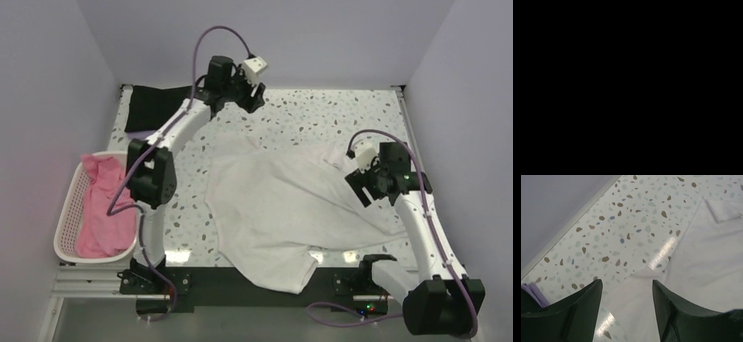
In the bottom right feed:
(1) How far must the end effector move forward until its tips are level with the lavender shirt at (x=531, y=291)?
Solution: Along the tool axis, the lavender shirt at (x=531, y=291) sits beyond the tool tip by 9.7 centimetres.
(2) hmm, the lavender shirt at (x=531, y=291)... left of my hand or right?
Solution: With respect to the fingers, the lavender shirt at (x=531, y=291) is located on the left.
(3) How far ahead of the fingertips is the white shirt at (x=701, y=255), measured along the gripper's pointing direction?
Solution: In the pointing direction, the distance still to close between the jaws and the white shirt at (x=701, y=255) is 17.3 centimetres.
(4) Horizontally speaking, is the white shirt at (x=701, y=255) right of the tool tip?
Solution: Yes.
